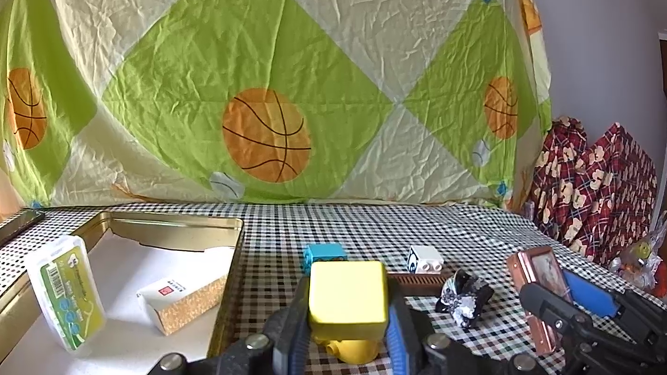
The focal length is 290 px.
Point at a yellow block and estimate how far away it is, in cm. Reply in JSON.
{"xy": [346, 292], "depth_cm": 10.0}
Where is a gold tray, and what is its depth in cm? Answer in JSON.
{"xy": [216, 231], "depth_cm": 29.9}
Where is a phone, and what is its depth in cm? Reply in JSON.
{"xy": [537, 265], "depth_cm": 16.1}
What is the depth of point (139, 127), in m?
0.372
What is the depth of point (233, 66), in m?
0.388
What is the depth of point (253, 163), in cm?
45.7
